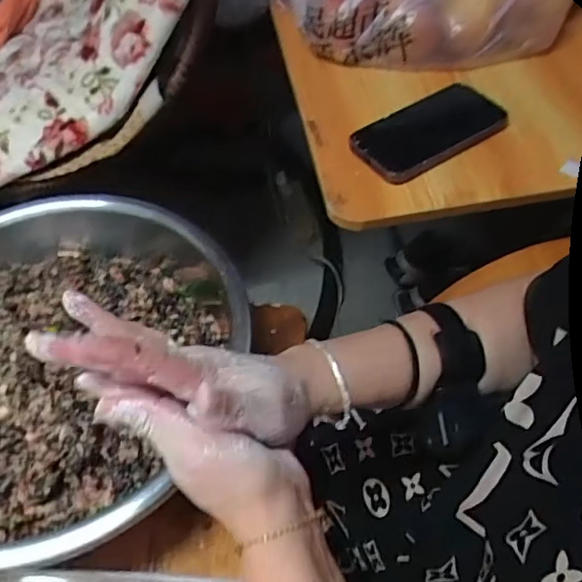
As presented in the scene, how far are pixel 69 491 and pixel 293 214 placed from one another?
3.159 ft

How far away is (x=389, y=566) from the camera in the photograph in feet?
1.838

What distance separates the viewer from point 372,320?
1251 millimetres

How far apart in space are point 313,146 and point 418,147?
0.108m

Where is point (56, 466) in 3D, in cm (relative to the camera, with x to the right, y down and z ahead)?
(-20.3, 15.3, 50.5)

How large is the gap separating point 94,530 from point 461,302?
330mm

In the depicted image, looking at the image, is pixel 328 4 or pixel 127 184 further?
pixel 127 184

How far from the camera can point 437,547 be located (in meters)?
0.466

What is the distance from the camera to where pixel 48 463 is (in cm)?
50.3

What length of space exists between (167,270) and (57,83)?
30.8 centimetres

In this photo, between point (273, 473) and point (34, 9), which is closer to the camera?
point (273, 473)

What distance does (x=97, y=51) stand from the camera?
0.724m

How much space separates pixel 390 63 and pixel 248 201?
754mm

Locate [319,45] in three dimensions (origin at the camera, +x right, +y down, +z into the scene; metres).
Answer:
(0.032, -0.281, 0.666)

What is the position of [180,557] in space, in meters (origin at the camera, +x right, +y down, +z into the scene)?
(-0.103, 0.248, 0.542)

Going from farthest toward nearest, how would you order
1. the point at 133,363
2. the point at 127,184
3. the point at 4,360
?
the point at 127,184
the point at 4,360
the point at 133,363

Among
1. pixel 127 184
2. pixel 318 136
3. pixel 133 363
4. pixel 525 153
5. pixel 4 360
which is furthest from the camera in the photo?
pixel 127 184

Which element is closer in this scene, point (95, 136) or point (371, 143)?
point (371, 143)

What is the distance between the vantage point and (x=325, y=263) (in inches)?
51.57

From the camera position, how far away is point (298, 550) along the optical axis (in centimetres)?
31.2

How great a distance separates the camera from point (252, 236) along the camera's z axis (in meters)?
1.343

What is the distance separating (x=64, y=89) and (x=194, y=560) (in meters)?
0.594

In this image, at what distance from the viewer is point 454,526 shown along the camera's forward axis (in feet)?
1.448
